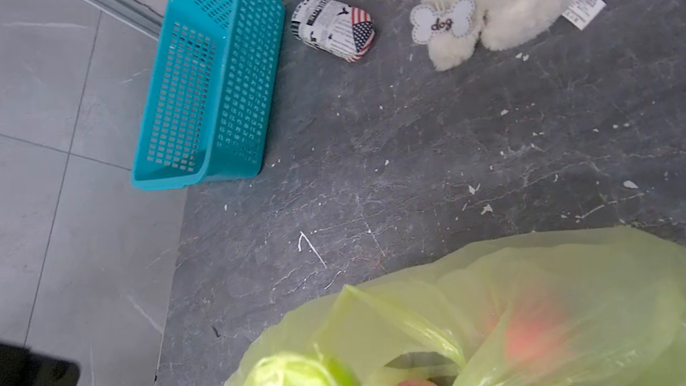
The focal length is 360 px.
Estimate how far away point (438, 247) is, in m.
0.368
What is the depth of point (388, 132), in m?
0.432
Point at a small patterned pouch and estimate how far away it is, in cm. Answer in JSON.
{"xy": [332, 26], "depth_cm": 47.1}
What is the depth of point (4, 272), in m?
0.566
